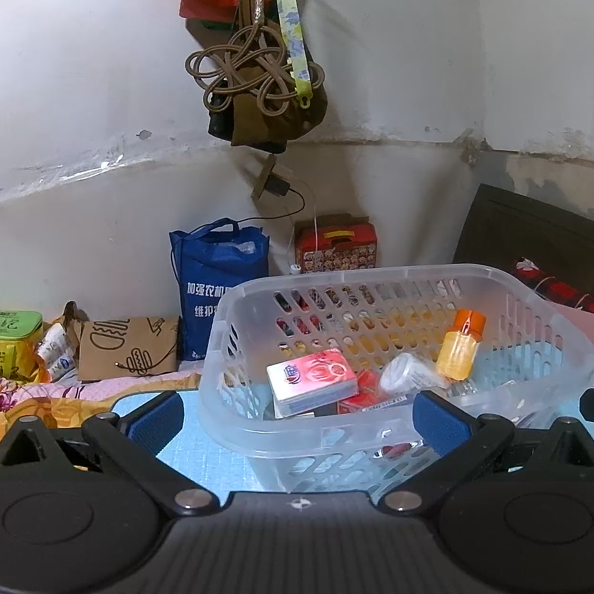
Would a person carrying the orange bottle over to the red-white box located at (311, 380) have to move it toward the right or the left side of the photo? Left
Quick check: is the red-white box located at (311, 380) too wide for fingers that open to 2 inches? Yes
